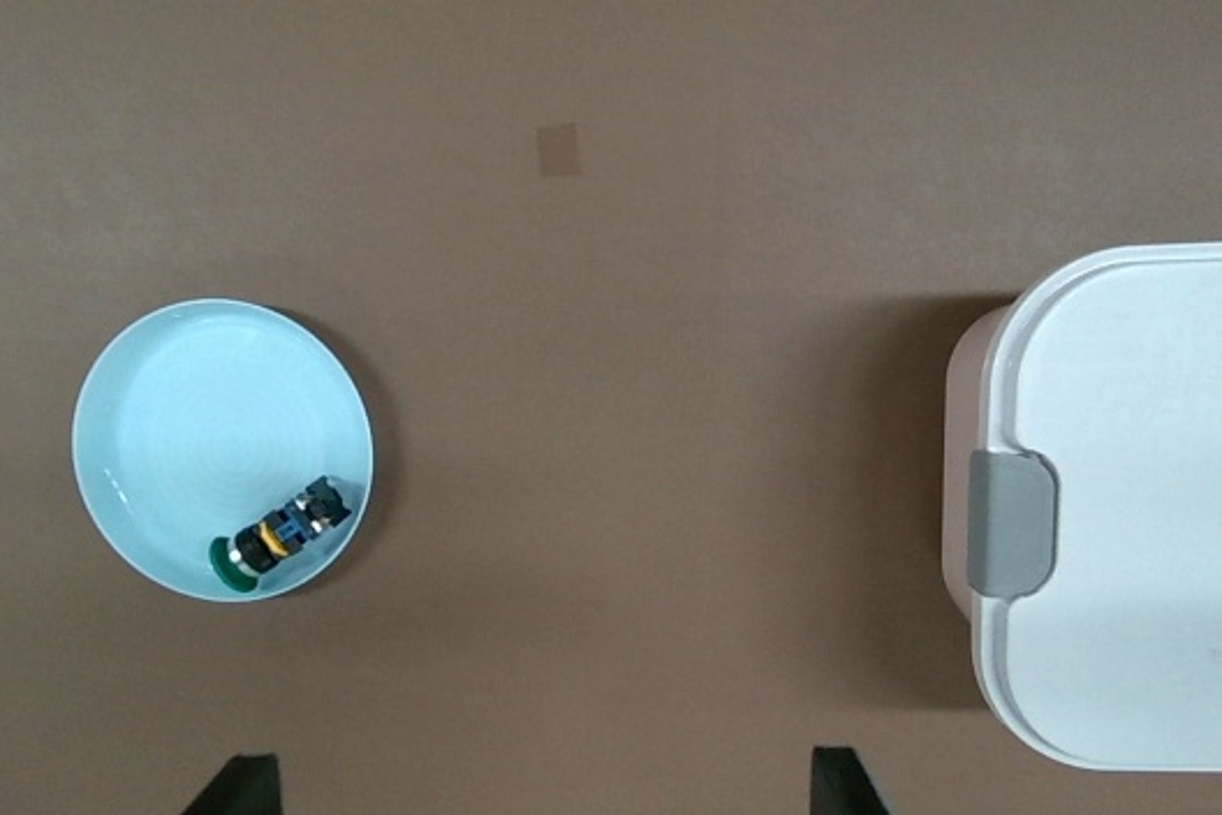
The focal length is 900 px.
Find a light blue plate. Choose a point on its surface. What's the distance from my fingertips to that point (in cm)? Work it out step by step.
Where the fingertips would meet: at (552, 766), depth: about 16.4 cm
Light blue plate: at (214, 410), depth: about 55.4 cm
Ahead = object depth - fingertip depth = 55.4 - 16.4 = 39.0 cm
Right of the fingertips: about -23.4 cm
Down from the fingertips: about -7.2 cm
Total distance = sqrt(ahead^2 + right^2 + down^2) = sqrt(39.0^2 + (-23.4)^2 + (-7.2)^2) = 46.0 cm
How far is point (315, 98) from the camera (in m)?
0.530
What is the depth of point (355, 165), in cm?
53.4
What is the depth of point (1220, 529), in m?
0.389
